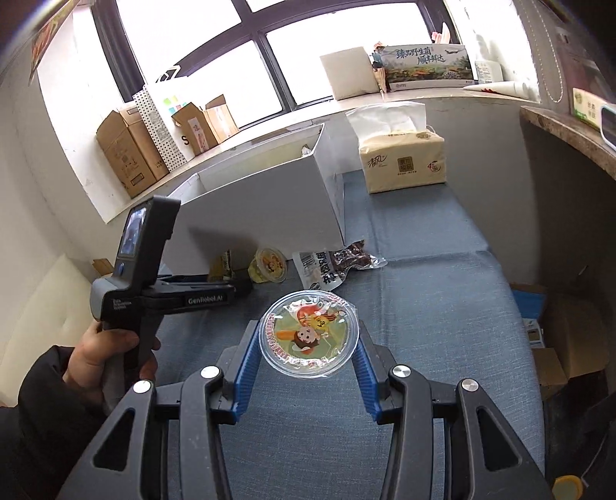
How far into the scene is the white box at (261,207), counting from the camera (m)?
About 0.253m from the camera.
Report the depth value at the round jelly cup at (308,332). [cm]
Its depth is about 10.7cm.
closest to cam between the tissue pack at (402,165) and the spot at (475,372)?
That would be the spot at (475,372).
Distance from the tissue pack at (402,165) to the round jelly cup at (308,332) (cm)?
It comes to 30.7cm.
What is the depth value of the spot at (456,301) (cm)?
17.5cm, roughly.
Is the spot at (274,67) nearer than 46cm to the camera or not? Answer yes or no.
no
